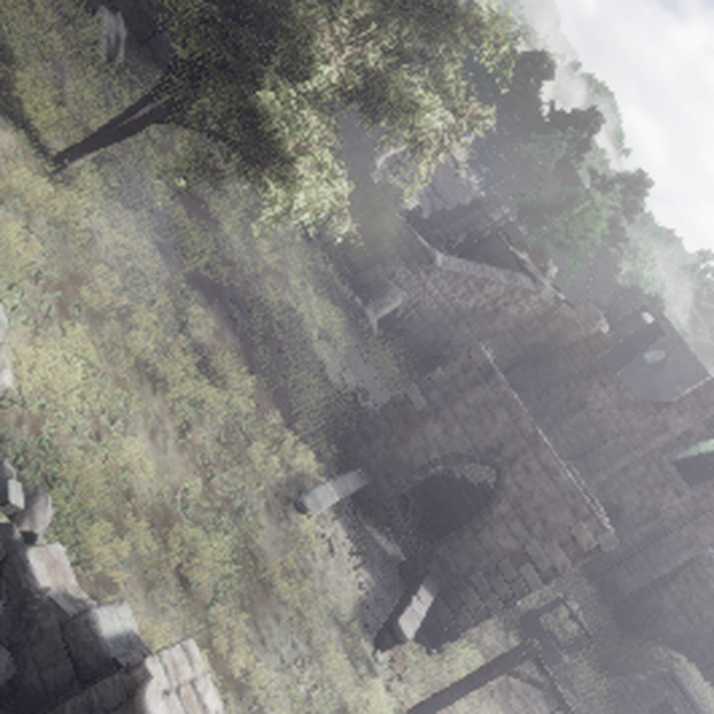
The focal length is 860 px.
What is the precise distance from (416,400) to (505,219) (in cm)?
2744

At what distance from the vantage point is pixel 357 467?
25046 mm

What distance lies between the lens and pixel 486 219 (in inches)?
1953

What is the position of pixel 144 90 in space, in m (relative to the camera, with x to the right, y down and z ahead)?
(-6.52, -8.17, 24.86)

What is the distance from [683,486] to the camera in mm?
43119

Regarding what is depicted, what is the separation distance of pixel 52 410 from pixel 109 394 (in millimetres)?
1811

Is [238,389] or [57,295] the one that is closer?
[57,295]

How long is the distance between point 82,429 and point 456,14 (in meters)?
9.49

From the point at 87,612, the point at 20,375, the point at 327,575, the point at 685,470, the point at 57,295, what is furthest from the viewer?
the point at 685,470

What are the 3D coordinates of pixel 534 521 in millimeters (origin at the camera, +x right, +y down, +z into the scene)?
(4492, 4065, 24095)

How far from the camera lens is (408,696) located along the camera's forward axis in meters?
21.9

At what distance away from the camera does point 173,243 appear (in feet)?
69.6

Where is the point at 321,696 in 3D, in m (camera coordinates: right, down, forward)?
(-0.73, 5.82, 16.34)

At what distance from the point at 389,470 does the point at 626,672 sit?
648 inches

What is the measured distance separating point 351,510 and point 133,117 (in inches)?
459

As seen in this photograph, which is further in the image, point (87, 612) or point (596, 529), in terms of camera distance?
point (596, 529)

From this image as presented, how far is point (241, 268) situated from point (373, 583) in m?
8.74

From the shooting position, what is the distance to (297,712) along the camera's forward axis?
50.0 ft

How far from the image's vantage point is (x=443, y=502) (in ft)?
98.8

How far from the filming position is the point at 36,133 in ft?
56.6

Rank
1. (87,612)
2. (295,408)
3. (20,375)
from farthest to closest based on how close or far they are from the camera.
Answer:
(295,408)
(20,375)
(87,612)

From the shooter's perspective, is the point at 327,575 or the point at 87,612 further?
the point at 327,575

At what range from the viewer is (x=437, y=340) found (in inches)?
1633
